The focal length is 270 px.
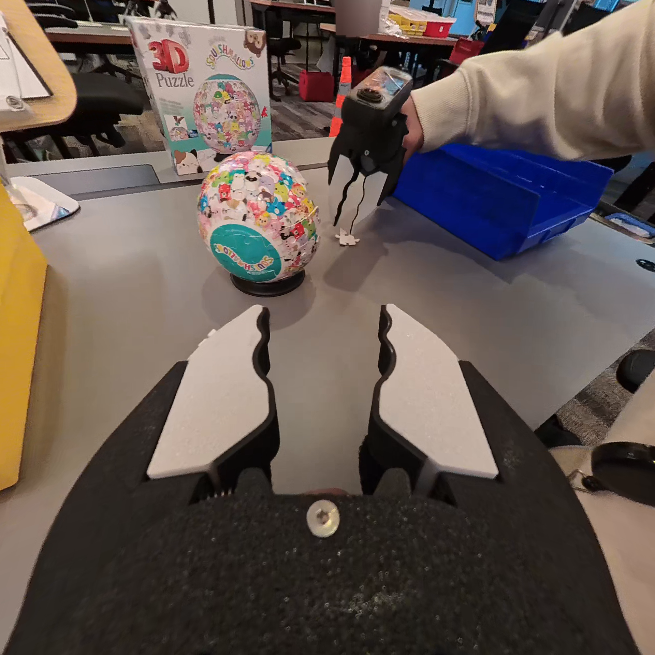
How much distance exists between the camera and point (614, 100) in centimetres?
28.2

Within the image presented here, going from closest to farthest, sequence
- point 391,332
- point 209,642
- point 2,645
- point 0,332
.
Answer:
point 209,642 < point 391,332 < point 2,645 < point 0,332

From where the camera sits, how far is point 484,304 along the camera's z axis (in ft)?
1.12

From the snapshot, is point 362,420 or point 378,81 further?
point 378,81

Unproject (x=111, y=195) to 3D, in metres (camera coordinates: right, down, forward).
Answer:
(-0.348, -0.213, 0.442)

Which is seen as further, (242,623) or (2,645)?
(2,645)

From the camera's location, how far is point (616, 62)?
0.27m

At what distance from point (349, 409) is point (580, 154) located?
412 mm

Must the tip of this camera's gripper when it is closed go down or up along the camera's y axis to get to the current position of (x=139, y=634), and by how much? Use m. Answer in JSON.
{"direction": "down", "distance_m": 0.051}

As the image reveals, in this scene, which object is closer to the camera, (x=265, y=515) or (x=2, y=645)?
(x=265, y=515)

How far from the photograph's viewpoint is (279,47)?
3.64 m

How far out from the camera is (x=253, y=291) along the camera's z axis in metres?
0.32

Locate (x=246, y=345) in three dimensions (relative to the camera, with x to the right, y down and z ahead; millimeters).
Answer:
(-29, 6, 98)

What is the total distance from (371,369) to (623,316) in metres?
0.35

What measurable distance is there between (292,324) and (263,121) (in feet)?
1.50

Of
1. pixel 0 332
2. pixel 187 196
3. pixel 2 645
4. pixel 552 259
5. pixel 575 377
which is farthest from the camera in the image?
pixel 187 196

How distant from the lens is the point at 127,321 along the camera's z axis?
28.0 cm

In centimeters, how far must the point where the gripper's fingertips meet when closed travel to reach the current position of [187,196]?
44.4

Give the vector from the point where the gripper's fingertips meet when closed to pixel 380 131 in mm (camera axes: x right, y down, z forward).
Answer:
(64, -225, 186)

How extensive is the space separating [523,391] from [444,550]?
27.9cm

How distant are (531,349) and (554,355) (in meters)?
0.02

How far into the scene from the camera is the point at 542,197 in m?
0.49

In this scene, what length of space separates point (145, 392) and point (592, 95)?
0.53 m

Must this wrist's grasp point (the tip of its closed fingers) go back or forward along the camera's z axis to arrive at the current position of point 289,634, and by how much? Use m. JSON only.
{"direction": "back", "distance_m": 0.106}

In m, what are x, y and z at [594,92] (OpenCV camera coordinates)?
(0.279, -0.245, 0.287)

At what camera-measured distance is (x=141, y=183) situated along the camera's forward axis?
476 millimetres

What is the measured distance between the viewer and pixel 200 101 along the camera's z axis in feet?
1.48
